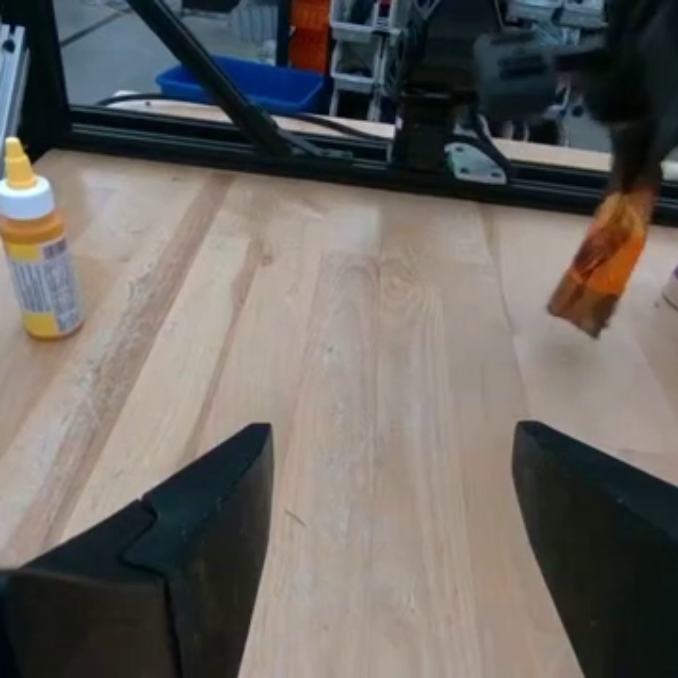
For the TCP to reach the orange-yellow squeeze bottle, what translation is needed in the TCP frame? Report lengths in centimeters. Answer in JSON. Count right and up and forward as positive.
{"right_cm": -17.4, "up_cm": 0.4, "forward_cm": 23.4}
